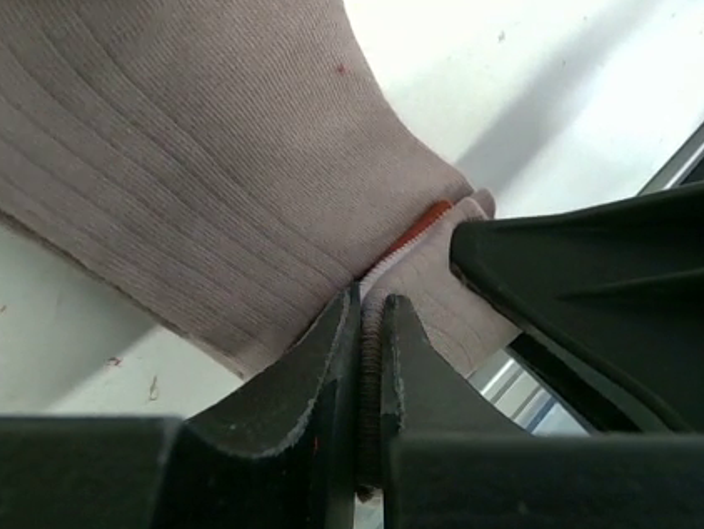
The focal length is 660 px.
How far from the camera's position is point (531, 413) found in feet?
1.124

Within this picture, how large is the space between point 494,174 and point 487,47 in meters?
0.050

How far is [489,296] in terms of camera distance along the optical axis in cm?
17.0

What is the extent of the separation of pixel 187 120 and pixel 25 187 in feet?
0.107

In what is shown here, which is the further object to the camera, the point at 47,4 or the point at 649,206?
the point at 649,206

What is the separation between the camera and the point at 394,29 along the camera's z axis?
0.172m

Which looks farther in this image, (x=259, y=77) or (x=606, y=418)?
(x=606, y=418)

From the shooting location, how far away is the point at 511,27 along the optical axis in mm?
207

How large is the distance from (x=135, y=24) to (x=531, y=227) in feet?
0.357

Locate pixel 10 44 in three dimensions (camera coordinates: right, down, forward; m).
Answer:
(-0.056, -0.036, 0.109)

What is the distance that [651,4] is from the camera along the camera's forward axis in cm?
27.1

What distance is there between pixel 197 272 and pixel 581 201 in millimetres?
207

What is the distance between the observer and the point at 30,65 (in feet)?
0.370

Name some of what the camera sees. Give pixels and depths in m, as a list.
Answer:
- taupe-brown sock [122,74]: 0.123 m

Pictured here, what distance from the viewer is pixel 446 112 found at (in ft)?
0.661

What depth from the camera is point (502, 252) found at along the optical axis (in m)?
0.173

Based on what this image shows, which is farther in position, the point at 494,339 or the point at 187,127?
the point at 494,339

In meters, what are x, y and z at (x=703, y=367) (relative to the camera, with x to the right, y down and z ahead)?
(0.079, 0.023, 0.141)
